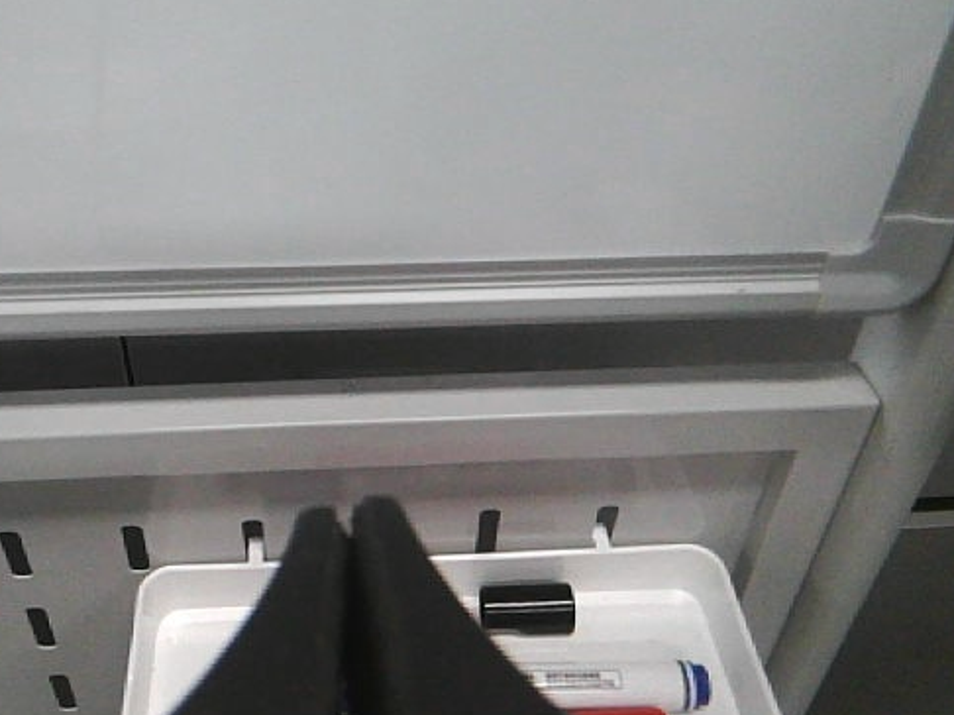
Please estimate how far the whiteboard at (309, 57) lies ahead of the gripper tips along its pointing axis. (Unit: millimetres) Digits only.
122
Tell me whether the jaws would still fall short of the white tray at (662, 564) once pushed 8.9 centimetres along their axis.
yes
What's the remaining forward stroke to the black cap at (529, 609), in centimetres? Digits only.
17.4
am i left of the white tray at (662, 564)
yes
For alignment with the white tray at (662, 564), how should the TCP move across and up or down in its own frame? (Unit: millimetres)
right by 110 / down by 130
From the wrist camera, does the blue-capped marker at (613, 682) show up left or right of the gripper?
right
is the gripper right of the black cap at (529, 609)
no
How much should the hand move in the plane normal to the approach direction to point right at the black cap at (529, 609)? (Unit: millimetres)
right by 62 / down by 140
